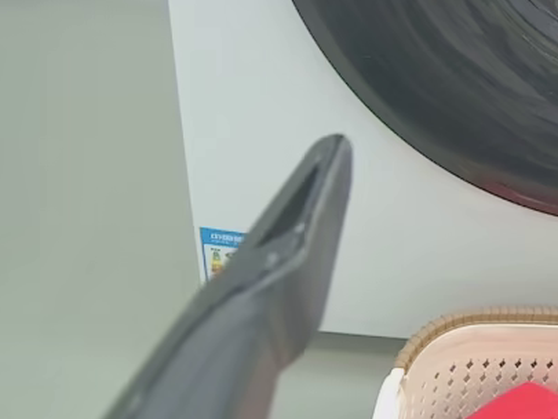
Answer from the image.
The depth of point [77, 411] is 64 cm.
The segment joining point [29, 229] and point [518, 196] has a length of 54 cm.
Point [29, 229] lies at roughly 80 cm from the camera.
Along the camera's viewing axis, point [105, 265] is 76 cm out.
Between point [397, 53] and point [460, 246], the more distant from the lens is point [460, 246].
